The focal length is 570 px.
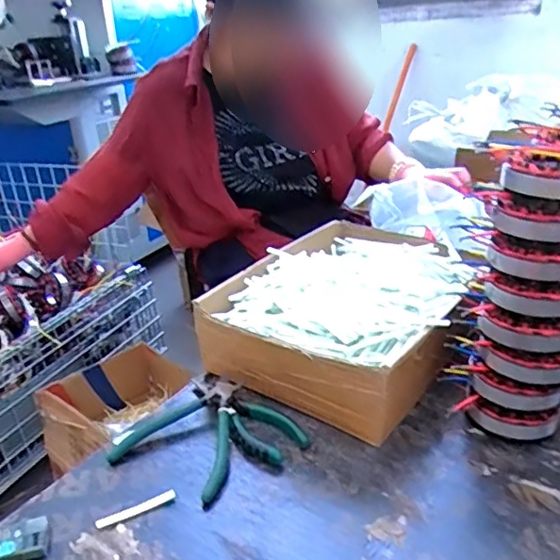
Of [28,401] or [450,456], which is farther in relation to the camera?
[28,401]

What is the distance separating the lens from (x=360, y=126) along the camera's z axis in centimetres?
113.2

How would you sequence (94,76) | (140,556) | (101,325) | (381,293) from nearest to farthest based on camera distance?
1. (140,556)
2. (381,293)
3. (101,325)
4. (94,76)

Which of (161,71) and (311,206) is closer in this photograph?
(161,71)

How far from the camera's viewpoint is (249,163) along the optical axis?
104.7 centimetres

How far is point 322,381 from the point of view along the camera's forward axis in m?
0.560

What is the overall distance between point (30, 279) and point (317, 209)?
0.748 m

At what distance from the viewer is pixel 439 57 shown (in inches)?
78.49

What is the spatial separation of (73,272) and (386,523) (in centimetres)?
128.5

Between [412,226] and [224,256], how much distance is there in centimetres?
43.0

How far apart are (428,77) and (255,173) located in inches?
49.27

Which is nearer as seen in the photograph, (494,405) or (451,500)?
(451,500)

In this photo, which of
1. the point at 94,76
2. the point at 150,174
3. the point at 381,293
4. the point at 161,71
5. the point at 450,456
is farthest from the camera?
the point at 94,76

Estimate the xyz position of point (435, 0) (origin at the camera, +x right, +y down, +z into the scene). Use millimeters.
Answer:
(491, -886, 1816)

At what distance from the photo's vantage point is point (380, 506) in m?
0.485

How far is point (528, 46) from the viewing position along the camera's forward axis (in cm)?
178.4

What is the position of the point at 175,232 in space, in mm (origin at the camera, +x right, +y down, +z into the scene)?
(-220, -101, 1211)

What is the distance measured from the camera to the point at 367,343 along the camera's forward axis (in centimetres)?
57.8

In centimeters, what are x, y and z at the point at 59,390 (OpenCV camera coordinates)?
(-45.2, 22.8, 117.7)

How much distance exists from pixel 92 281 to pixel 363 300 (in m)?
0.979

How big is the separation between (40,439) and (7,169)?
0.773 m

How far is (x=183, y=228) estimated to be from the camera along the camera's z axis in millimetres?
1186

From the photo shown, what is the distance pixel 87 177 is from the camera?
1100mm
